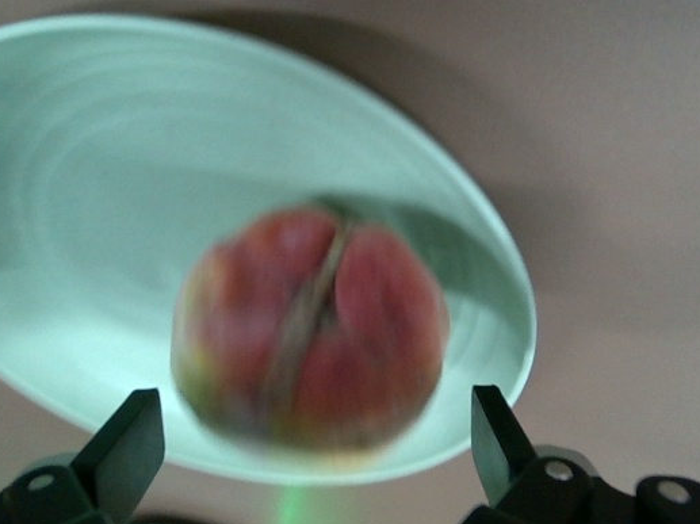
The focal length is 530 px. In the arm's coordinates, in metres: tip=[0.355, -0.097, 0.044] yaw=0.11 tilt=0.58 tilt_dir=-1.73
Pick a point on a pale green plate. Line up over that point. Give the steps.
Pale green plate: pixel (92, 148)
Spot straight below the gripper: (342, 294)
Gap right in the picture ≈ -0.079 m
Gap up in the picture ≈ 0.062 m
Picture right, in the arm's axes = (cos(yaw), sin(yaw)) = (cos(0.11), sin(0.11)) = (0.994, 0.110)
Picture up, in the arm's axes = (-sin(yaw), cos(yaw)) = (-0.110, 0.994)
Move = gap right * picture right + gap up * picture up = -0.079 * (0.994, 0.110) + 0.062 * (-0.110, 0.994) = (-0.085, 0.053) m
New position = tip + move = (0.355, -0.097) + (-0.085, 0.053) = (0.270, -0.044) m
Length of the move = sqrt((-0.085)^2 + 0.053^2) = 0.100 m
Lined up before moving (within 0.02 m)? 0.100 >= 0.02, so no
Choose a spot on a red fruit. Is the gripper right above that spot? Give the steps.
Red fruit: pixel (312, 320)
Spot straight below the gripper: (342, 294)
Gap right in the picture ≈ 0.002 m
Gap up in the picture ≈ 0.044 m (measured in the arm's xy plane; from this camera angle, the point appears below the landing spot)
Picture right, in the arm's axes = (cos(yaw), sin(yaw)) = (cos(0.11), sin(0.11)) = (0.994, 0.110)
Picture up, in the arm's axes = (-sin(yaw), cos(yaw)) = (-0.110, 0.994)
Move = gap right * picture right + gap up * picture up = 0.002 * (0.994, 0.110) + 0.044 * (-0.110, 0.994) = (-0.003, 0.044) m
New position = tip + move = (0.355, -0.097) + (-0.003, 0.044) = (0.352, -0.053) m
Length of the move = sqrt((-0.003)^2 + 0.044^2) = 0.044 m
Lined up (within 0.02 m)? 0.044 >= 0.02, so no
